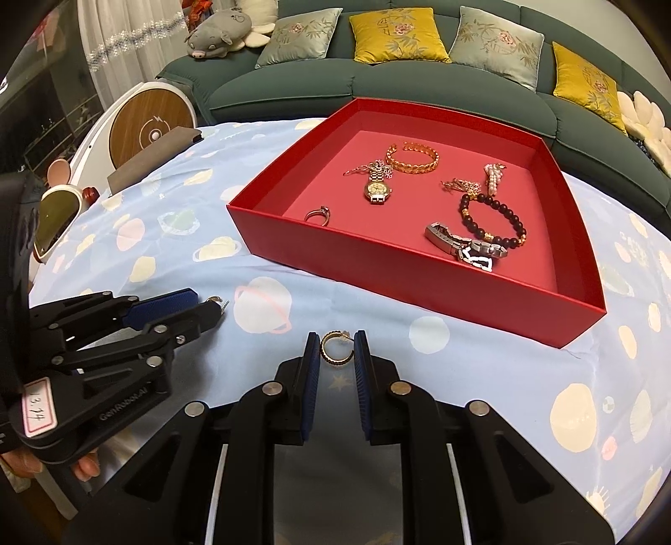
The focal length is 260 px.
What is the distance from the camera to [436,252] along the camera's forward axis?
174 millimetres

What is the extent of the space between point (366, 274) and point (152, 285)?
0.182 metres

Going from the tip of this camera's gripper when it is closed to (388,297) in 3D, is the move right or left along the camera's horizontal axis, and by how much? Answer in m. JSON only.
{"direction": "right", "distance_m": 0.030}

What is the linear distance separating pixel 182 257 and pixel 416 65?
0.991m

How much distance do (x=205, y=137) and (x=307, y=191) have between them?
326mm

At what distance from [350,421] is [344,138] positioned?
11.02 inches

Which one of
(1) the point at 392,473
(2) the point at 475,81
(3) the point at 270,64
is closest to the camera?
(1) the point at 392,473

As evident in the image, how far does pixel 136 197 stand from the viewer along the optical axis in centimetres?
29.0

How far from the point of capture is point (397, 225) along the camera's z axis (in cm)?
19.3

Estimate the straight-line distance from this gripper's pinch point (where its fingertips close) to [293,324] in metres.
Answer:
0.036

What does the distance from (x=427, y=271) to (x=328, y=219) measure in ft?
0.342

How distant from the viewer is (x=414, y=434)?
0.187ft

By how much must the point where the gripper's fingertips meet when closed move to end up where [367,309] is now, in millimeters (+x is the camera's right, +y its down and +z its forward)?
(17, -14, 22)

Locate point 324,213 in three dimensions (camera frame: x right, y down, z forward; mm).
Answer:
(-9, -47, 203)

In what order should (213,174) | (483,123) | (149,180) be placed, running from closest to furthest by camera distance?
(483,123)
(213,174)
(149,180)

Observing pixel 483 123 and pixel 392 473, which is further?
pixel 483 123

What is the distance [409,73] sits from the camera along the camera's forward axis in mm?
646

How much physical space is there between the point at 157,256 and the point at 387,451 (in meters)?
0.245

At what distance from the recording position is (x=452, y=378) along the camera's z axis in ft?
0.399

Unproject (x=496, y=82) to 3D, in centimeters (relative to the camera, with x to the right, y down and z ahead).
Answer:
(56.0, -66.0, 58.3)

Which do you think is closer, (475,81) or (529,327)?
(529,327)

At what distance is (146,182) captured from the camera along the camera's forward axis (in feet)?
1.006

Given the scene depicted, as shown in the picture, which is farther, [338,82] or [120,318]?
[338,82]

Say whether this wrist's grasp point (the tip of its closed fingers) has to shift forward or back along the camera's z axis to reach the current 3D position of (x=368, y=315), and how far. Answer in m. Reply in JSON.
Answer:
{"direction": "forward", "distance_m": 0.020}

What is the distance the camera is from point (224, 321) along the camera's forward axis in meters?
0.157

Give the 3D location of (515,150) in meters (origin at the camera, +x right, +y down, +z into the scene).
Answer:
(0.212, -0.144, 0.225)

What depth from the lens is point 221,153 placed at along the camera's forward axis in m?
0.308
